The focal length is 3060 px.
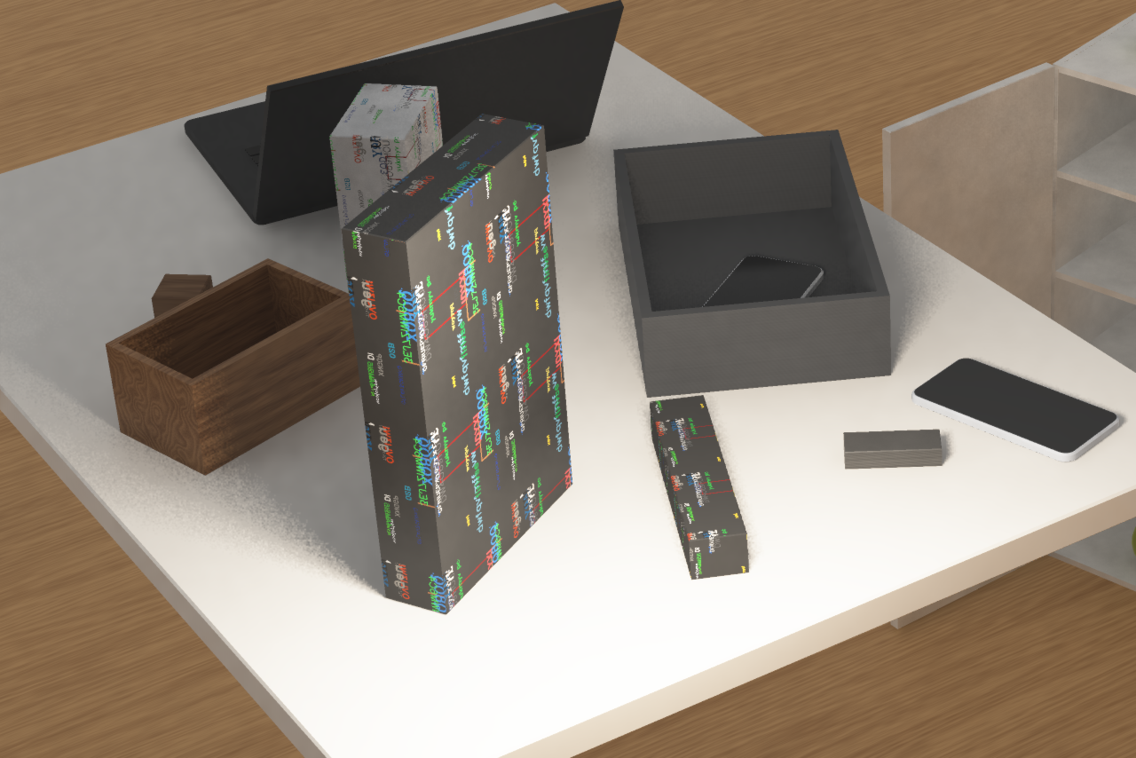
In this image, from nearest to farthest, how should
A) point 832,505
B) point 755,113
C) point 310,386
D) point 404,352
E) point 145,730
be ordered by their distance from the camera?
point 404,352, point 832,505, point 310,386, point 145,730, point 755,113

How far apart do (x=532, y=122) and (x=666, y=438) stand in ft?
1.794

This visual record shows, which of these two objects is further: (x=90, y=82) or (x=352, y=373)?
(x=90, y=82)

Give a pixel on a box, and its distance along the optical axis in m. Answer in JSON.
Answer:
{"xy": [460, 359], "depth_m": 2.188}

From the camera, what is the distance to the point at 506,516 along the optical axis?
7.546ft

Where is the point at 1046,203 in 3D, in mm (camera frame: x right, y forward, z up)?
(568, 3636, 208)

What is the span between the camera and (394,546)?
7.351 ft

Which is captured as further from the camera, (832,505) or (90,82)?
(90,82)

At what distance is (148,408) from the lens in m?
2.453

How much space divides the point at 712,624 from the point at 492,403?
0.747 ft

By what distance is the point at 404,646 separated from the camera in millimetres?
2220

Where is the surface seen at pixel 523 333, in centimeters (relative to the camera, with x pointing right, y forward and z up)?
(-3.3, 226.4, 3.4)

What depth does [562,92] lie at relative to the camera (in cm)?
279.9

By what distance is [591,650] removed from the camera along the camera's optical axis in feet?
7.220

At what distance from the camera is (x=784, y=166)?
271.8cm

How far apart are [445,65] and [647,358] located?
1.226ft

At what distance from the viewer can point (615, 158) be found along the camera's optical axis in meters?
2.694

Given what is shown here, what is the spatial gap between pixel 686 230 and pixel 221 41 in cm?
283.5
